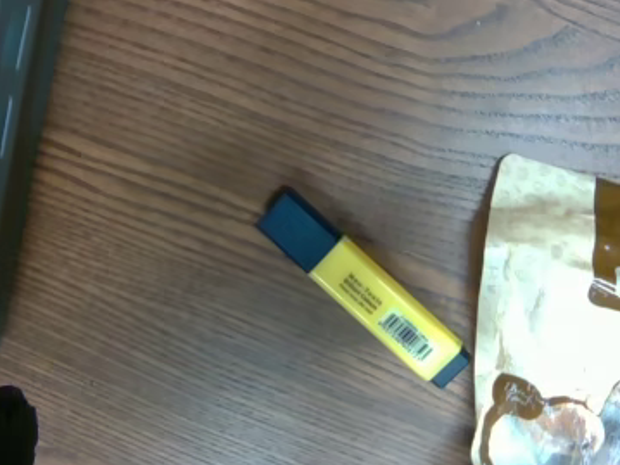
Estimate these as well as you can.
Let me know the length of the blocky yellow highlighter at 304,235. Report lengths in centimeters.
11.4
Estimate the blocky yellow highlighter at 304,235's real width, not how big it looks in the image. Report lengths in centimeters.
2.4
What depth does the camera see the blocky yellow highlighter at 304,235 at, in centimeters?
25.1
